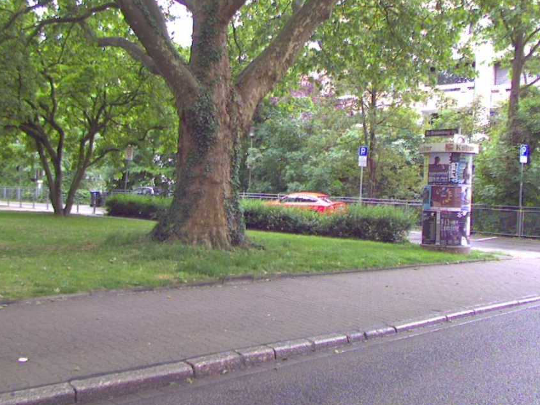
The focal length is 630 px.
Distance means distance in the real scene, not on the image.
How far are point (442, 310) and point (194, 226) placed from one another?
495 centimetres

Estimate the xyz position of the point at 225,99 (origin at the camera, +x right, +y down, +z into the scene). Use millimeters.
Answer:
(-898, -1935, 12366)

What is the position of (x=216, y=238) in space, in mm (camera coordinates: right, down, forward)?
(-1045, 675, 12143)

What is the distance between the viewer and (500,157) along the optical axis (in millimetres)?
28793

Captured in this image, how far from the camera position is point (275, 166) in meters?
35.8

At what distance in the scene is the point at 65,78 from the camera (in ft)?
79.4

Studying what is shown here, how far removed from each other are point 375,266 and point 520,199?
16.0 meters

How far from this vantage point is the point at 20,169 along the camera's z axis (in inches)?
1984

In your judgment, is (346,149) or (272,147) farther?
(346,149)

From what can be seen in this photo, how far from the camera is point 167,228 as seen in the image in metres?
12.0

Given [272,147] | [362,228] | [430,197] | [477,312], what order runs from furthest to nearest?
[272,147], [362,228], [430,197], [477,312]

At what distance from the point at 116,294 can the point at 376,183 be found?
26.3 m

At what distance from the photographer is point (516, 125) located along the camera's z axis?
2711cm

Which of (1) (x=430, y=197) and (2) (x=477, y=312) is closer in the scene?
(2) (x=477, y=312)

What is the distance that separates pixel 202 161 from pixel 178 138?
689mm

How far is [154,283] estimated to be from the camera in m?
8.97

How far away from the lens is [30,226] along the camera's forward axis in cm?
1775

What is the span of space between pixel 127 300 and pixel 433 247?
35.6 ft

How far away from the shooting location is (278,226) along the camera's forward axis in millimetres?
23664

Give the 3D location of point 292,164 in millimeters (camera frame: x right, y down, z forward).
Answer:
(1110, -1947, 34531)

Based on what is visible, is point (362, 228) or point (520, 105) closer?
point (362, 228)

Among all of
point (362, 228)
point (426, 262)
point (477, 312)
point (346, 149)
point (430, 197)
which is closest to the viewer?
point (477, 312)

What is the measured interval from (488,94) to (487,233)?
20.4m
